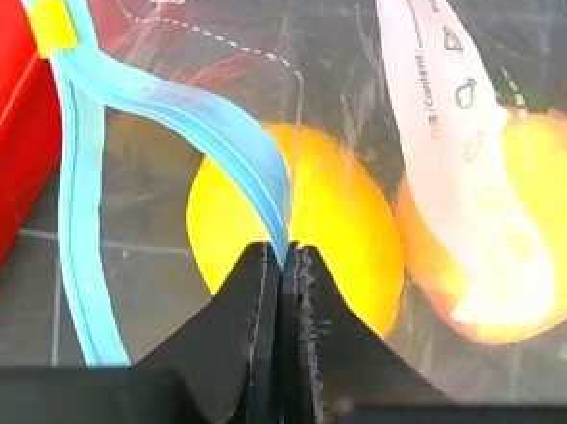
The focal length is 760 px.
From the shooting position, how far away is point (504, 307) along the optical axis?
0.234 metres

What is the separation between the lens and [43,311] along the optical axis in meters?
0.369

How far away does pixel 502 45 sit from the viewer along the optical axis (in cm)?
28.2

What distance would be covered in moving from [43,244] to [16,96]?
0.369 feet

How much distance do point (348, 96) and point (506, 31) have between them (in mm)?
66

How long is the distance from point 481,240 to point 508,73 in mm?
81

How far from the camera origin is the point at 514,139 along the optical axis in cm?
23.4

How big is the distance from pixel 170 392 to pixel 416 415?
13 mm

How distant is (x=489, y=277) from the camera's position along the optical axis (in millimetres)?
234

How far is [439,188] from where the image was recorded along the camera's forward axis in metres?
0.237

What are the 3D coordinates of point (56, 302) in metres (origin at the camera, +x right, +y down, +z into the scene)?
(-0.109, 0.043, 0.366)

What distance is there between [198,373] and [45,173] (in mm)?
286

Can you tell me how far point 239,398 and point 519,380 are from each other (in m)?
0.239

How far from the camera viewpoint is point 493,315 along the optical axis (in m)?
0.235

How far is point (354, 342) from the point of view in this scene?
0.313ft

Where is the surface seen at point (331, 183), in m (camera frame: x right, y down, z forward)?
(0.016, -0.010, 0.244)

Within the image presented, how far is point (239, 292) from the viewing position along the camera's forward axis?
0.113 metres

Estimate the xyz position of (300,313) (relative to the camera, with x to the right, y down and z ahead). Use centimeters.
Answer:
(0.2, 1.4, 10.6)
